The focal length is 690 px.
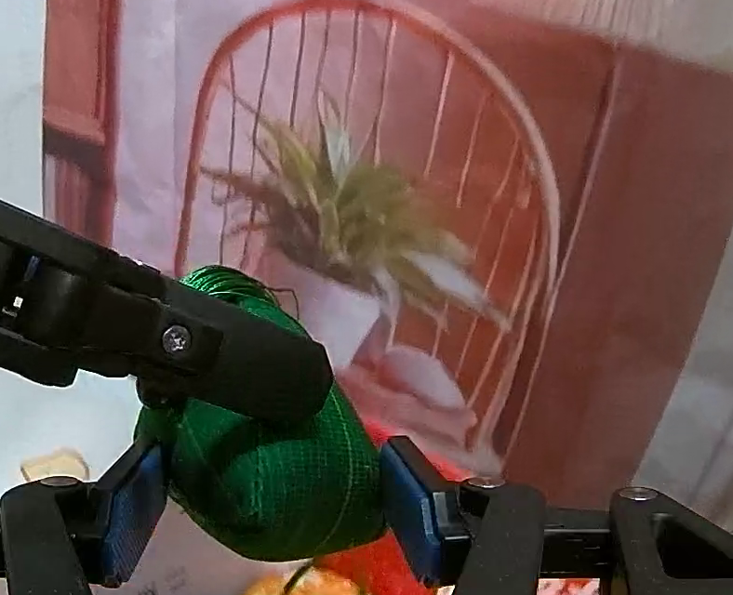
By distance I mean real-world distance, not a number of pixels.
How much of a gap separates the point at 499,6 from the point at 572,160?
0.12 meters

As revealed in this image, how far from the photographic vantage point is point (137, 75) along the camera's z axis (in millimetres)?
724

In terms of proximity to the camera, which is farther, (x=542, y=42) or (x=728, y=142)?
(x=542, y=42)

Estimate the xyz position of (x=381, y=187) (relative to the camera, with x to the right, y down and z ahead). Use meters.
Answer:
(0.013, -0.092, 0.576)

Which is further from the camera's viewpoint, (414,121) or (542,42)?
(414,121)

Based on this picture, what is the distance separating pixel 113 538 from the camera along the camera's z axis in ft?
0.29

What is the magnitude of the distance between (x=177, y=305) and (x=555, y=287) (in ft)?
1.40

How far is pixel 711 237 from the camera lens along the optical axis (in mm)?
424

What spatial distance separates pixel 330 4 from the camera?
55.2cm

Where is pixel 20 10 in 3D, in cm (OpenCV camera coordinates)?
(-53.7, -46.0, 93.7)

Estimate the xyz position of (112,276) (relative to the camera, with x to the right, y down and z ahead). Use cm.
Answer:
(-4.0, -0.3, 10.4)

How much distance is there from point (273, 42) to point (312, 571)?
45.8cm

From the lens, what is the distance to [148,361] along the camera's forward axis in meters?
0.12

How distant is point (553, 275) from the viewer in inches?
19.92

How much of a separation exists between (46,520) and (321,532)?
6.6cm

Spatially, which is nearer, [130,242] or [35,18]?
[130,242]

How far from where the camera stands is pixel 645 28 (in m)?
0.41

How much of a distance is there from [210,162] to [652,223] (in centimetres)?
44.1

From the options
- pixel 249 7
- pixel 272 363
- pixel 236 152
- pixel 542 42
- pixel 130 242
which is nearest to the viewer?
pixel 272 363

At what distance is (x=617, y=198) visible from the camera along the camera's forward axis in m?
0.46

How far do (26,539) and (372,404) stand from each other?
582 millimetres

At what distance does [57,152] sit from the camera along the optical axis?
2.811 feet

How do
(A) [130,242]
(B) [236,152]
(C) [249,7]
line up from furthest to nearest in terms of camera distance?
(A) [130,242] > (B) [236,152] > (C) [249,7]
